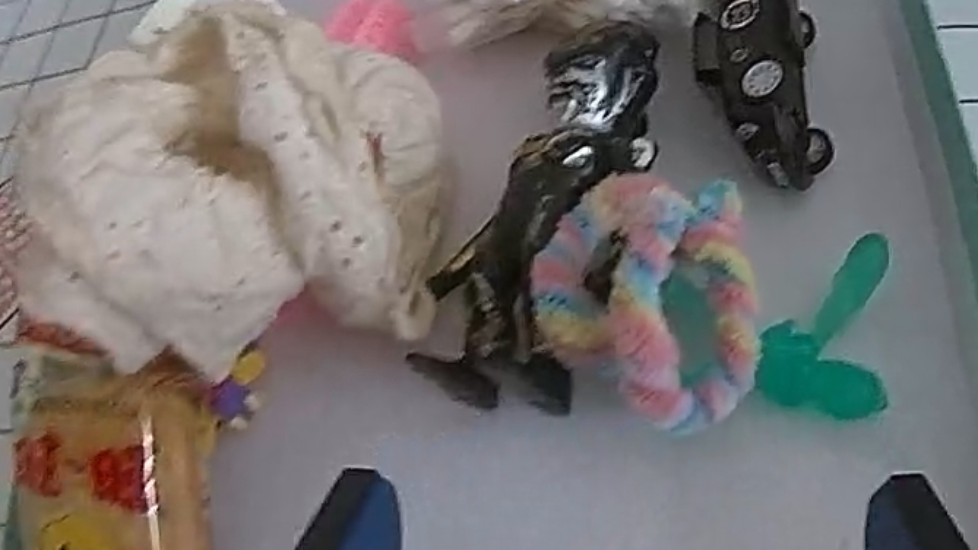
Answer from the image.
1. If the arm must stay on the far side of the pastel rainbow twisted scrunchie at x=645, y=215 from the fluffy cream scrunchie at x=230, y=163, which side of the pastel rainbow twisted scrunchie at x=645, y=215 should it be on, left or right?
right
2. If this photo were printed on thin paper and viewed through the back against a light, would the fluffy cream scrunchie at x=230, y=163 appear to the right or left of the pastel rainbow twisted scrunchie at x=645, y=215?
right
